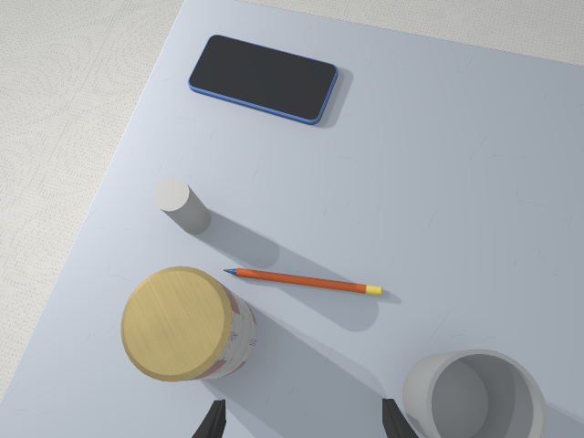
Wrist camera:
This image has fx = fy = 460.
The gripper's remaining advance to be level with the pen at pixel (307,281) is 227 mm.
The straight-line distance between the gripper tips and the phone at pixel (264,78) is 364 mm.
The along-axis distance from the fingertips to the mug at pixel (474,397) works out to 184 mm.
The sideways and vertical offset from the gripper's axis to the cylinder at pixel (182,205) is 95 mm to the left and 62 mm up.
